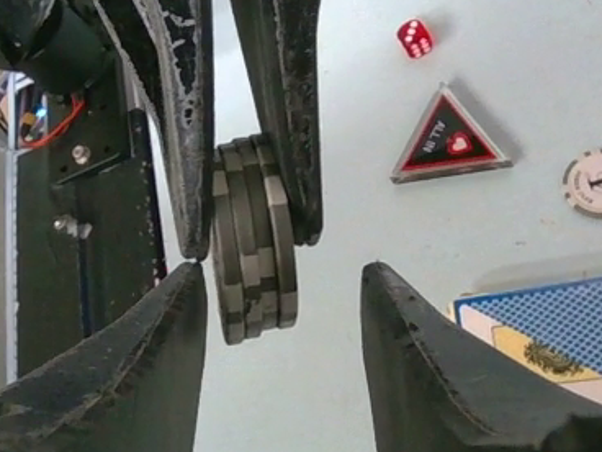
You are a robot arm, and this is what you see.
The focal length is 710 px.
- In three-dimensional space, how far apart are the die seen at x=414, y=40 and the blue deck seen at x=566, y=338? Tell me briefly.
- approx 207 mm
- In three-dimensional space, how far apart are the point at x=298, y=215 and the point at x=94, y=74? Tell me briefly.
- approx 463 mm
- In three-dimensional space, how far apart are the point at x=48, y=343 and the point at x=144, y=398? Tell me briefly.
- approx 434 mm
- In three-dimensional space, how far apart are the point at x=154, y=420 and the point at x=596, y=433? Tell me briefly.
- approx 64 mm
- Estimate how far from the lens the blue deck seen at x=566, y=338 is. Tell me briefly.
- 344 mm.
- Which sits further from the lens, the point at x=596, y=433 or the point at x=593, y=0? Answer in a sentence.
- The point at x=593, y=0 is more distant.
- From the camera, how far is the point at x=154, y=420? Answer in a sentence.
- That's 92 mm.
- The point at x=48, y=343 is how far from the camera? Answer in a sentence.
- The camera is 488 mm from the point at x=48, y=343.
